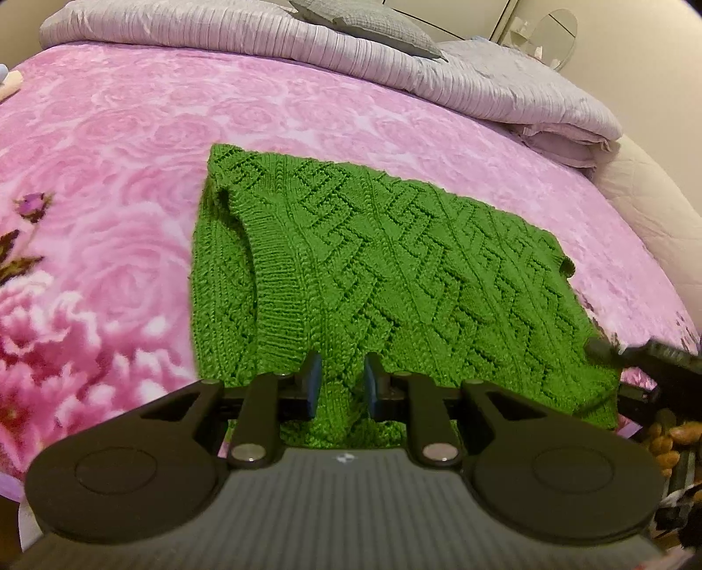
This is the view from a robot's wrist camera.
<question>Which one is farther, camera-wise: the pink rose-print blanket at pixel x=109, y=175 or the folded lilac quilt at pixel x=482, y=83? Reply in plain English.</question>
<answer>The folded lilac quilt, I'd say.</answer>
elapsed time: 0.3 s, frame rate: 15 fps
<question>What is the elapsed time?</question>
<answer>0.3 s</answer>
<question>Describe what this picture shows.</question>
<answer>A green cable-knit item lies on a bed with a pink floral cover, with bedding and pillows behind it and a black gripper in the foreground.</answer>
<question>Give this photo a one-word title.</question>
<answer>Knitwear</answer>
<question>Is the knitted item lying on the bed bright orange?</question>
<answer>No, it's green.</answer>
